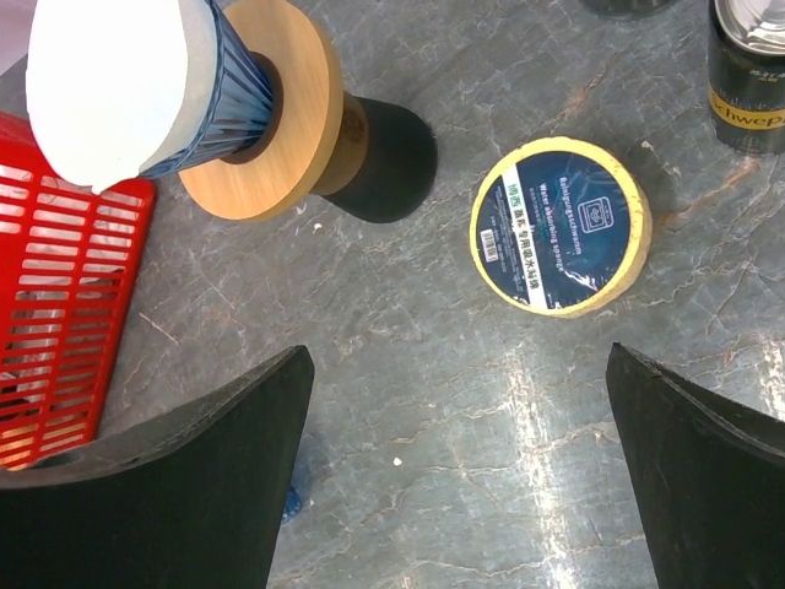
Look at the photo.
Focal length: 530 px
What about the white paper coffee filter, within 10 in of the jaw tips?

Yes.

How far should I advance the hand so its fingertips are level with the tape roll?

6.0 in.

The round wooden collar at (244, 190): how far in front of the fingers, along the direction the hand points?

5.6 in.

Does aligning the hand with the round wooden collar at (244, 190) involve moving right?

No.

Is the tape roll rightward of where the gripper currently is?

Yes.

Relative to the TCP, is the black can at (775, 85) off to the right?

Yes.

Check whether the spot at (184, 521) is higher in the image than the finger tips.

No.

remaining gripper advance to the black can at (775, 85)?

4.0 in.

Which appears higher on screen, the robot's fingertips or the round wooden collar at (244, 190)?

The round wooden collar at (244, 190).

